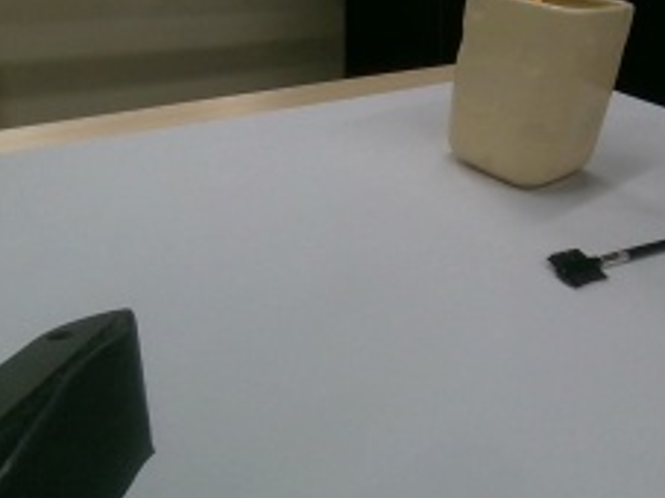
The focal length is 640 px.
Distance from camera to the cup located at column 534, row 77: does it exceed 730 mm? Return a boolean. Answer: False
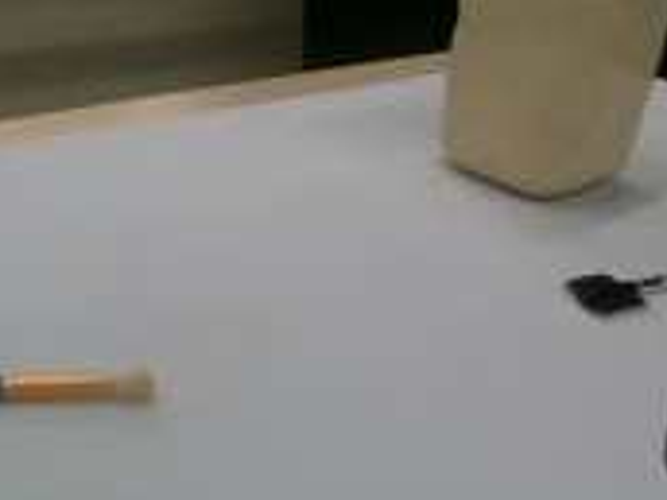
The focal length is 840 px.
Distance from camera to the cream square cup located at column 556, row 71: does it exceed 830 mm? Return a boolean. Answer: False
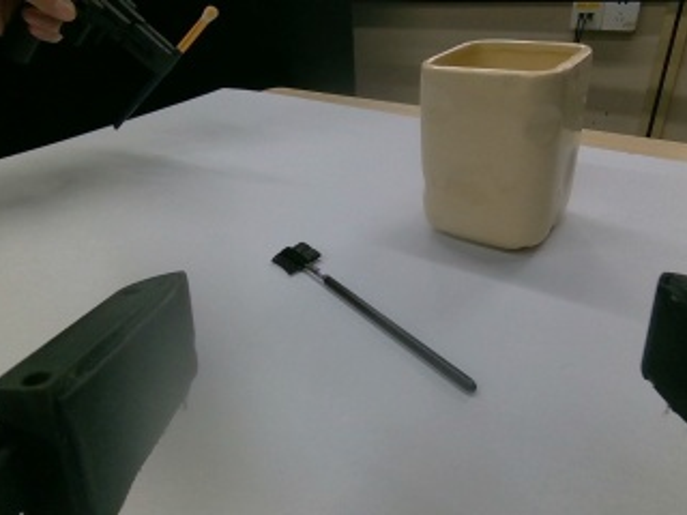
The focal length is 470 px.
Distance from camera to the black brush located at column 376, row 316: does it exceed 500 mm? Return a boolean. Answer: False
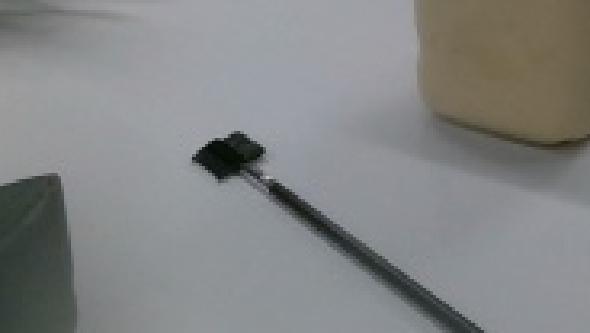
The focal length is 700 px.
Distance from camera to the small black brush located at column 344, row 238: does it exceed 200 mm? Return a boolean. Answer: True
